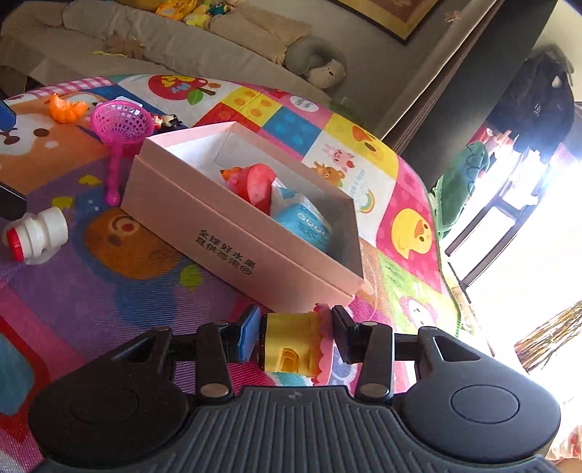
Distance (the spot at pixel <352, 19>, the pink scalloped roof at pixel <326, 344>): 160 centimeters.
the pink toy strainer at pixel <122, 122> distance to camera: 26 centimeters.
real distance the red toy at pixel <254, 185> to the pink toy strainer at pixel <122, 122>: 19 centimeters.
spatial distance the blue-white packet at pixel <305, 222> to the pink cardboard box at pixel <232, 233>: 10 centimeters.
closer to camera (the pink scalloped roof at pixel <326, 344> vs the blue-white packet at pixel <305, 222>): The pink scalloped roof.
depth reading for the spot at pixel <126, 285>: 15 centimeters.
